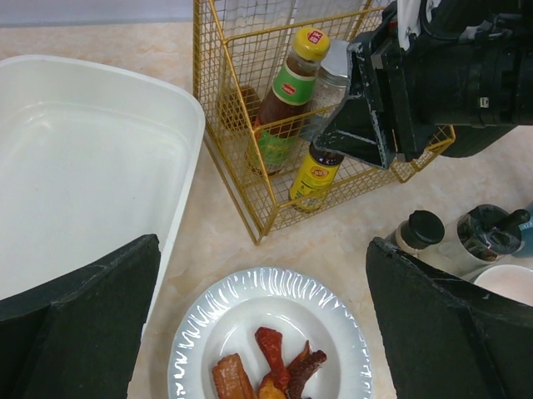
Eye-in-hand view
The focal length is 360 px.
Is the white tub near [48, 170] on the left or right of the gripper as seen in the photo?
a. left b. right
a
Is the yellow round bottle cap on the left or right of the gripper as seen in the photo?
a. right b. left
a
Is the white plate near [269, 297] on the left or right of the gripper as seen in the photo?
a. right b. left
a
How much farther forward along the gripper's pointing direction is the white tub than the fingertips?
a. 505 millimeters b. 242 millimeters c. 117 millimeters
b
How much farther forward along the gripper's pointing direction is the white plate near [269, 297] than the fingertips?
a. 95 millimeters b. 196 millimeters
a
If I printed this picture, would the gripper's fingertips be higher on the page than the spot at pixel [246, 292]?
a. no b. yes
b
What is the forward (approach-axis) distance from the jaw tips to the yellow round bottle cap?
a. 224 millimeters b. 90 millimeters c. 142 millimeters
a
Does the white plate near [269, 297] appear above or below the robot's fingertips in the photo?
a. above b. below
b
